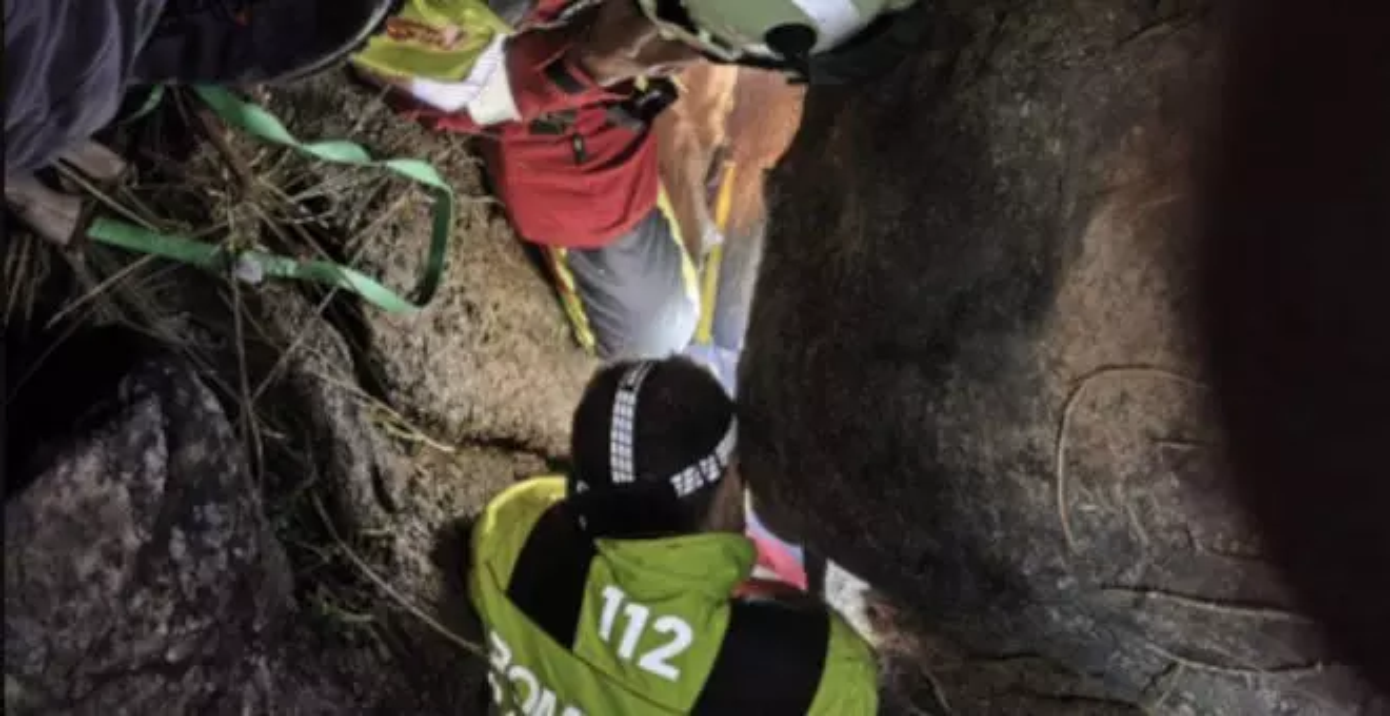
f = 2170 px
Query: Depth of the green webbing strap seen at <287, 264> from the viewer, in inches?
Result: 120.3 inches
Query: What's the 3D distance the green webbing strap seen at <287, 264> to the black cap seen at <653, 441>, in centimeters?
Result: 59.7 centimeters
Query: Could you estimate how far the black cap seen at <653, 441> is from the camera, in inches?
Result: 127.0 inches
